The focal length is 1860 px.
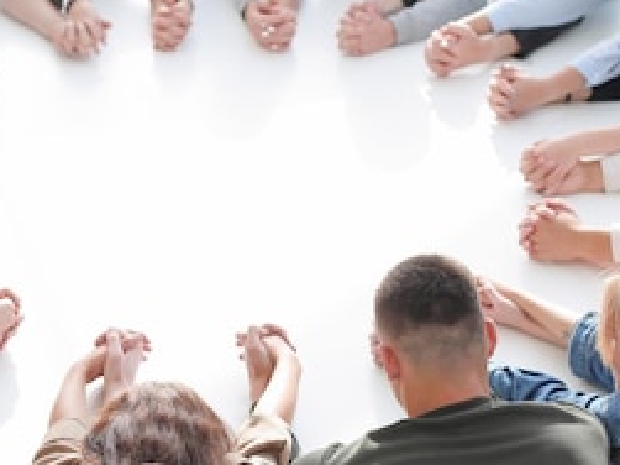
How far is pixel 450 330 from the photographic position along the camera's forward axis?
8.91ft

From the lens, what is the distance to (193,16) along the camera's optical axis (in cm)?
448

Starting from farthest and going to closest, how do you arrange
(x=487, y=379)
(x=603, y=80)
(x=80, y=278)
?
(x=603, y=80)
(x=80, y=278)
(x=487, y=379)

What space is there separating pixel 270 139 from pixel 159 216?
391 mm

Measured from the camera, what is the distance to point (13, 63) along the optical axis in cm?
426

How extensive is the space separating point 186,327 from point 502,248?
661 millimetres

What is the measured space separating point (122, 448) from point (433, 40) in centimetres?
188

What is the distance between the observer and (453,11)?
444 centimetres

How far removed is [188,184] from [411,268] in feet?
3.66

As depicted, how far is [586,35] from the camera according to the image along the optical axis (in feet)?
14.5

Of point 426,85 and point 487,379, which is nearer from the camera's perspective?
point 487,379

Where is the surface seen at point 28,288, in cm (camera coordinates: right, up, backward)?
(-53, -11, -348)

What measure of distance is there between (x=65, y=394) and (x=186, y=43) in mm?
1496

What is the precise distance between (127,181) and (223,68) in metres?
0.55

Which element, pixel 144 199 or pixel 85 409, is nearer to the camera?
pixel 85 409

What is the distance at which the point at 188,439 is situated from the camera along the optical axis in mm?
2637

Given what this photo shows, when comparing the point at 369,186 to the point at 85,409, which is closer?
the point at 85,409

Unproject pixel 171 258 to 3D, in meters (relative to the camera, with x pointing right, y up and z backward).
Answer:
(-0.27, -0.05, -3.59)

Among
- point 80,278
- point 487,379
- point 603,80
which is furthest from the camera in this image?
point 603,80

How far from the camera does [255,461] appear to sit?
2.78 m

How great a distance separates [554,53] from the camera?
435 centimetres

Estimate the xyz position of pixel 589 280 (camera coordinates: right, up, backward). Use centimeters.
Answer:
(52, -9, -354)

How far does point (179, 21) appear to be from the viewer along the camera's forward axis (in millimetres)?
4346
